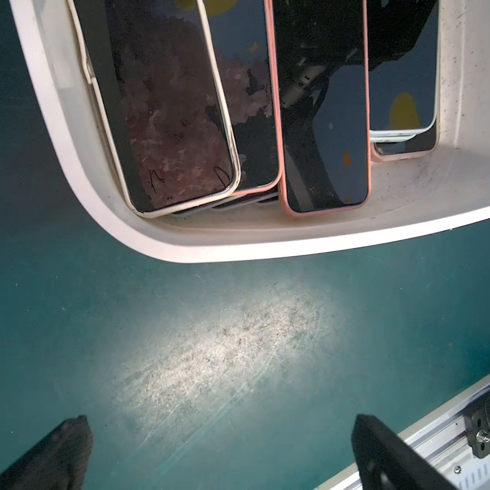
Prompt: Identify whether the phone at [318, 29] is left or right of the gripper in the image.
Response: Right for the phone at [318, 29].

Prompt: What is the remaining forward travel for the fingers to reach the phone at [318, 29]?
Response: 0.172 m.

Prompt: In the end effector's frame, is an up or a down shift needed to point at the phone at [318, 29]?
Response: You'd move up.

